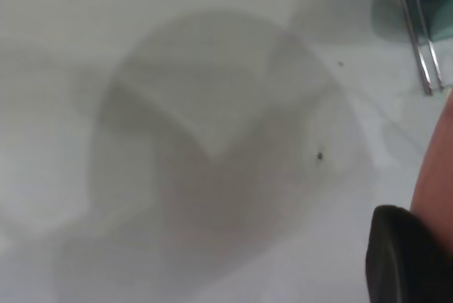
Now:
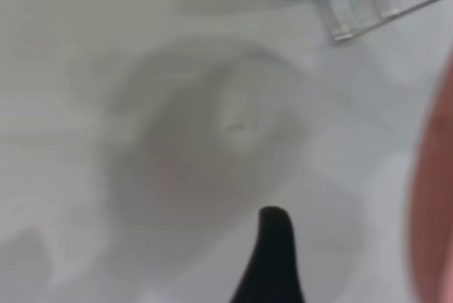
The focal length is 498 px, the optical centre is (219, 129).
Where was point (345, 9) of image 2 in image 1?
[434, 60]
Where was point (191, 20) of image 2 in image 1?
[296, 43]
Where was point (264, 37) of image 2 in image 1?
[358, 72]
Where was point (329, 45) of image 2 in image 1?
[415, 93]
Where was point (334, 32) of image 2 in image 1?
[421, 81]
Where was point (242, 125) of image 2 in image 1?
[326, 157]
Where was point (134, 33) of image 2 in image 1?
[246, 45]
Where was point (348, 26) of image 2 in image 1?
[434, 78]
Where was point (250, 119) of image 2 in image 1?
[334, 153]
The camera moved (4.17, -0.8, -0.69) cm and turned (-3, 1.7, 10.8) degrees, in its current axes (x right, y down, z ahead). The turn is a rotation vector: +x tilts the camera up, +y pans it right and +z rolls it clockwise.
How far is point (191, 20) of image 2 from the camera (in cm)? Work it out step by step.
Match in image 1: (296, 43)
Lens distortion: small
Without the rotation = (296, 43) rotated by (3, -1.7, -10.8) degrees = (262, 5)
Parallax in x = 262 - 191 = 71 px
Pixels from centre = 262 - 219 = 43 px
Depth = (focal length * move right - pixels from centre * move ahead) / parallax = (498 * 4.17 - 43 * (-0.69)) / 71 = (2076.66 - (-29.67)) / 71 = 2106.33 / 71 = 29.7 cm
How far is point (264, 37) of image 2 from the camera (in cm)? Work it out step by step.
Match in image 1: (358, 72)
Lens distortion: small
Without the rotation = (358, 72) rotated by (3, -1.7, -10.8) degrees = (328, 22)
Parallax in x = 328 - 264 = 64 px
Pixels from centre = 328 - 219 = 109 px
Depth = (focal length * move right - pixels from centre * move ahead) / parallax = (498 * 4.17 - 109 * (-0.69)) / 64 = (2076.66 - (-75.21)) / 64 = 2151.87 / 64 = 33.6 cm
